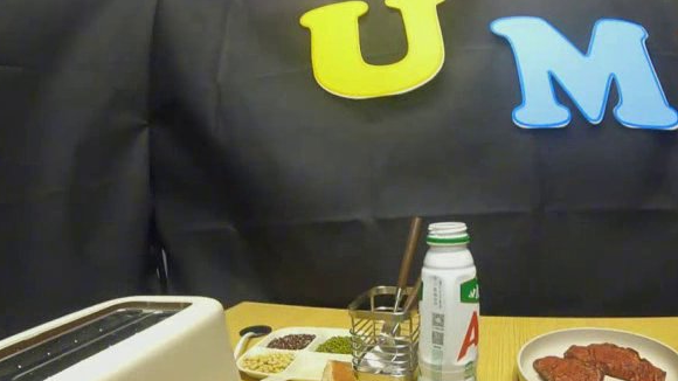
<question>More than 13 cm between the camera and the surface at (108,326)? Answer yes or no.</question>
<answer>yes</answer>
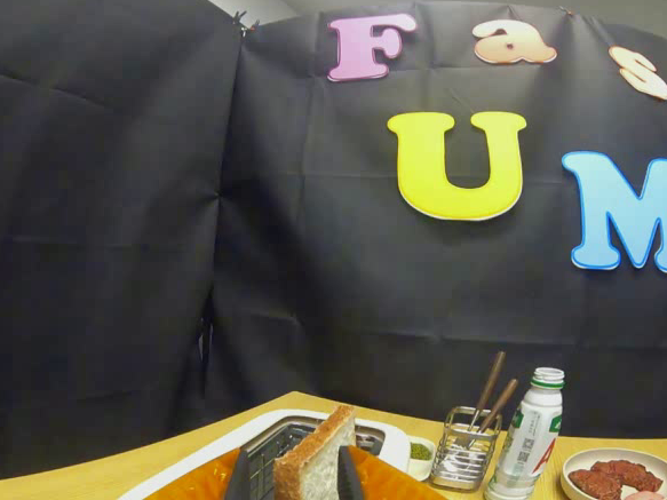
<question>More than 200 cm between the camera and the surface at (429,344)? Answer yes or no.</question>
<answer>no</answer>
